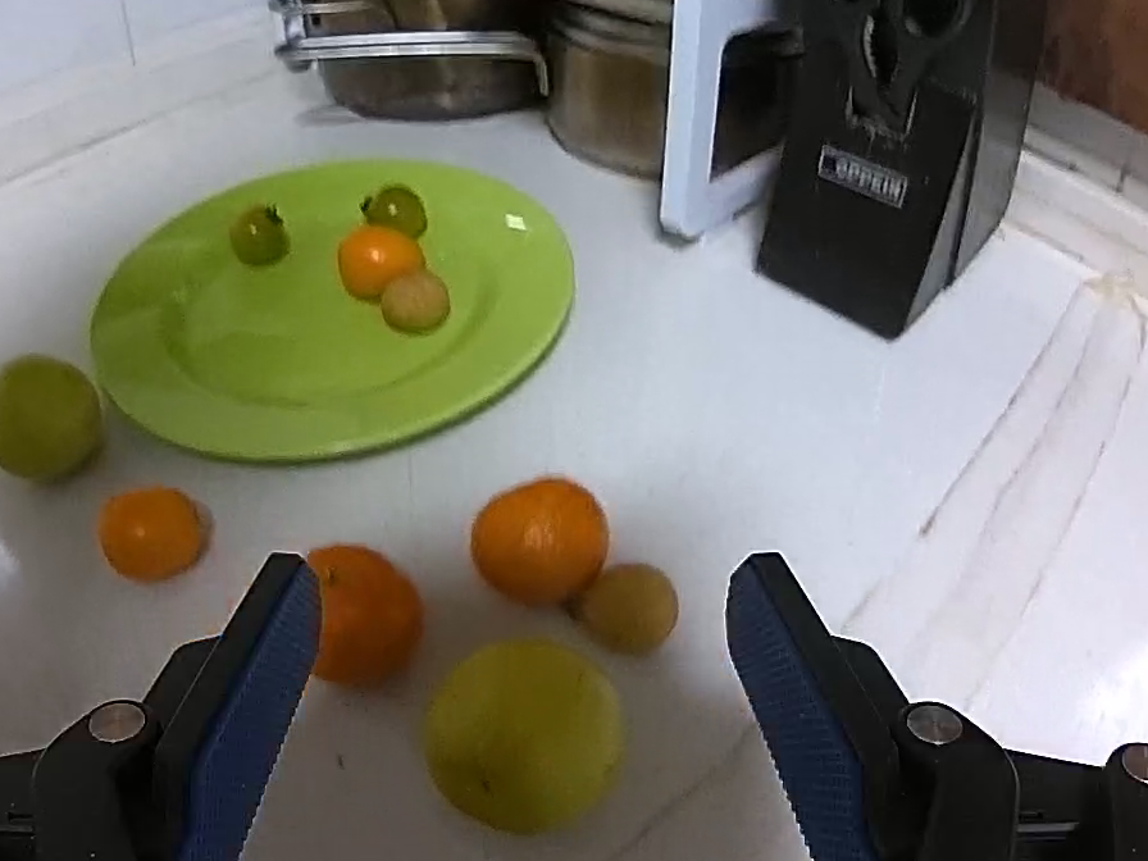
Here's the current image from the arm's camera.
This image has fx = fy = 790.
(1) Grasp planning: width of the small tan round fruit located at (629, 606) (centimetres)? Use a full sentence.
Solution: To fit around the small tan round fruit located at (629, 606), the fingers should spread 3 centimetres.
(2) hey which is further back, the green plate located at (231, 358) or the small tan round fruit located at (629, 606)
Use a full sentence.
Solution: Comparing how far the green plate located at (231, 358) and the small tan round fruit located at (629, 606) are from the camera, the farther is the green plate.
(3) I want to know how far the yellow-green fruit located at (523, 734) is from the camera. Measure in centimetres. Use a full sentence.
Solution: The image puts the yellow-green fruit located at (523, 734) at a depth of 16 centimetres.
